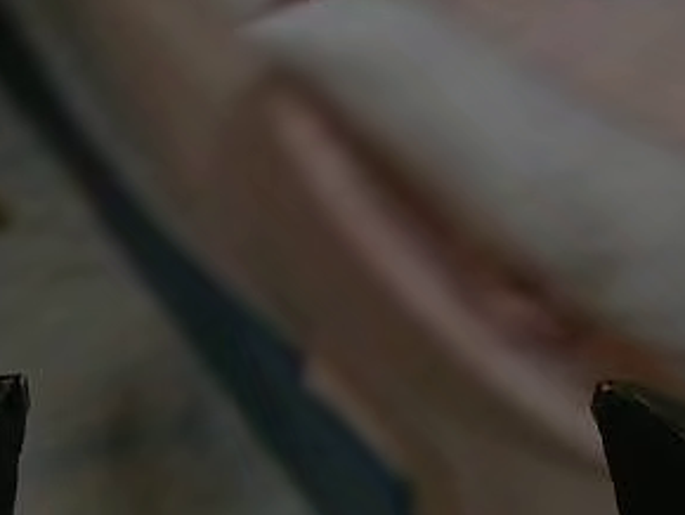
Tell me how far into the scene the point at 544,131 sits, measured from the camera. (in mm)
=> 202
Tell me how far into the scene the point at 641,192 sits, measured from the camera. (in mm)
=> 193
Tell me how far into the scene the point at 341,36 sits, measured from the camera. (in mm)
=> 223
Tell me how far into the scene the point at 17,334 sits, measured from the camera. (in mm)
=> 774
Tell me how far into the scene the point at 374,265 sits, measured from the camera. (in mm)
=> 258
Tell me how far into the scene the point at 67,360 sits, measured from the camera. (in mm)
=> 769
